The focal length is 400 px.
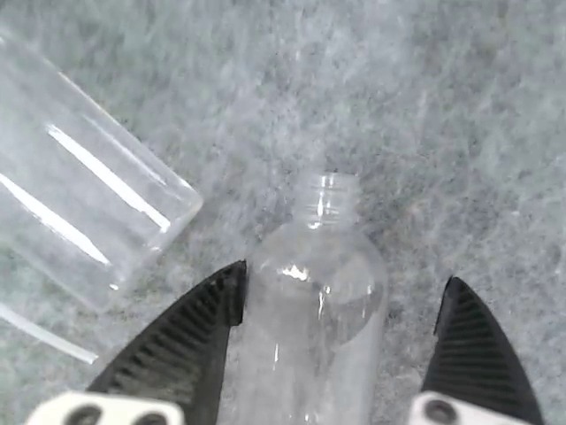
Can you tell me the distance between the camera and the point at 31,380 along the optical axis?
0.484 feet

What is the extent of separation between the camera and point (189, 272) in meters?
0.149

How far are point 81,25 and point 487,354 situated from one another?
0.152m

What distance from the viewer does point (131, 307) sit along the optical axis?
0.148m

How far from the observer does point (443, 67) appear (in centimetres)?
14.4

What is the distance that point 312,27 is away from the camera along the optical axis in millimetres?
139

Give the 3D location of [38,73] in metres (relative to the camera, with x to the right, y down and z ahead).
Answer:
(-0.080, -0.046, 0.133)

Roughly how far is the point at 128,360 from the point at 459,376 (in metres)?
0.072

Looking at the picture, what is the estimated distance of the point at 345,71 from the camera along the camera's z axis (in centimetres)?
14.2

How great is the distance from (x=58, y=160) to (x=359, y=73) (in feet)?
0.354

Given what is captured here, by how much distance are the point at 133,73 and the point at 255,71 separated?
4.1cm

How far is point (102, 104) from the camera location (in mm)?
136

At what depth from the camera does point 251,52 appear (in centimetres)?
13.9

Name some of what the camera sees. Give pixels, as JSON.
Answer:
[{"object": "uncapped bottle", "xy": [317, 293]}]

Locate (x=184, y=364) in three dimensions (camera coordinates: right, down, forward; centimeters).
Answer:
(-2.2, 3.5, 9.2)
